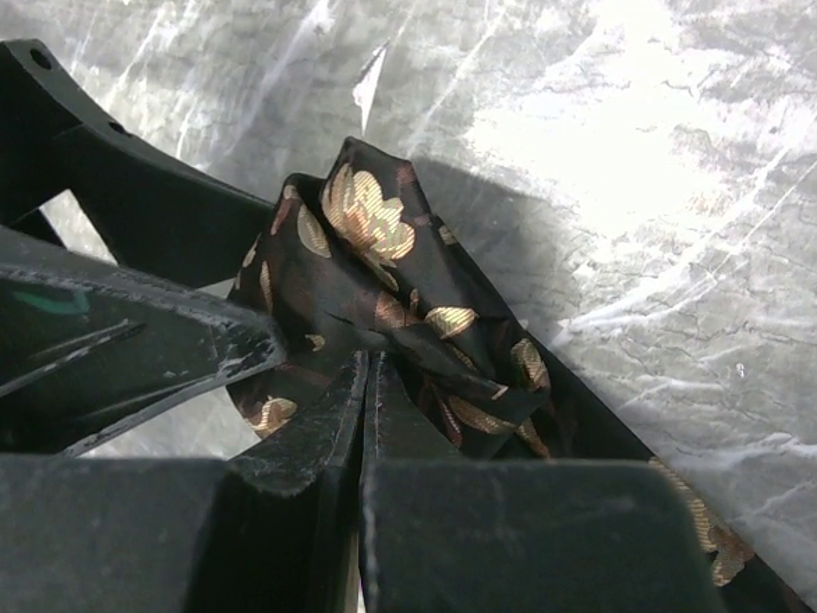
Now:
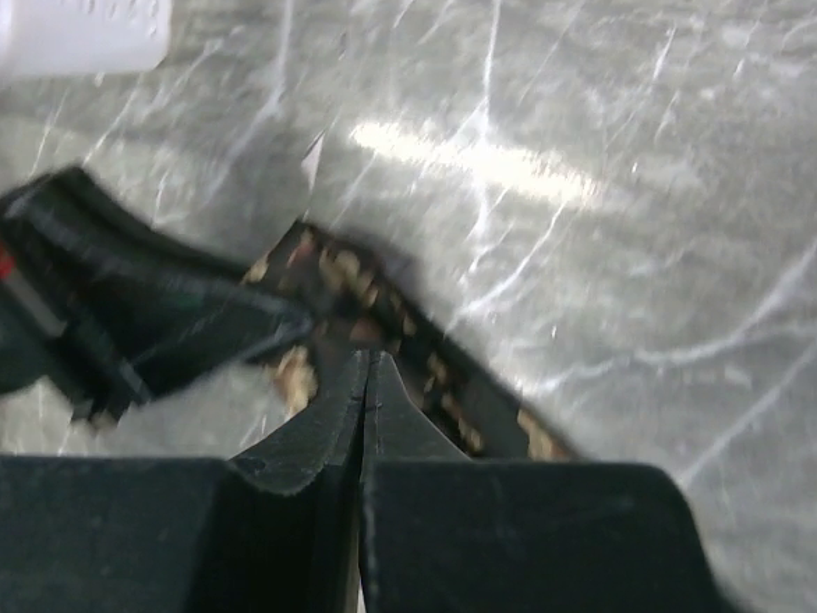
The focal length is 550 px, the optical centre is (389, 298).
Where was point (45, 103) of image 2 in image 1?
[74, 33]
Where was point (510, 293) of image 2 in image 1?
[665, 298]
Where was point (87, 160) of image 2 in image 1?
[110, 102]
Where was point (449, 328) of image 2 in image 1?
[553, 345]
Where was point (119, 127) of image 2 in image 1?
[143, 56]
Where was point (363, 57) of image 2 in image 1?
out of view
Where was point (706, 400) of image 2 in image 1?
out of view
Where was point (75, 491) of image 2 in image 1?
on the gripper
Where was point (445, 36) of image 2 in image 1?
out of view
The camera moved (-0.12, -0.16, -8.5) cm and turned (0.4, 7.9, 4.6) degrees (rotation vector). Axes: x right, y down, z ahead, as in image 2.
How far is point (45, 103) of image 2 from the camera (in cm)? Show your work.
In image 1: (74, 33)
Lens distortion: small
Without the rotation = (74, 33) rotated by (-0.4, -7.9, -4.6) degrees = (-58, 43)
Disparity in x = -58 - 45 = -103 px
Pixels from centre = -58 - 389 = -447 px
Depth = (focal length × move right - pixels from centre × move ahead) / disparity = (550 × (-0.12) - (-447) × (-8.5)) / (-103) = (-66 - 3799.5) / (-103) = -3865.5 / (-103) = 37.5 cm
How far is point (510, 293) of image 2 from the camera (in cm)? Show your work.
In image 1: (665, 298)
Lens distortion: small
Without the rotation = (665, 298) rotated by (-0.4, -7.9, -4.6) degrees = (575, 284)
Disparity in x = 575 - 510 = 65 px
Pixels from centre = 575 - 389 = 186 px
Depth = (focal length × move right - pixels from centre × move ahead) / disparity = (550 × (-0.12) - 186 × (-8.5)) / 65 = (-66 - (-1581)) / 65 = 1515 / 65 = 23.3 cm
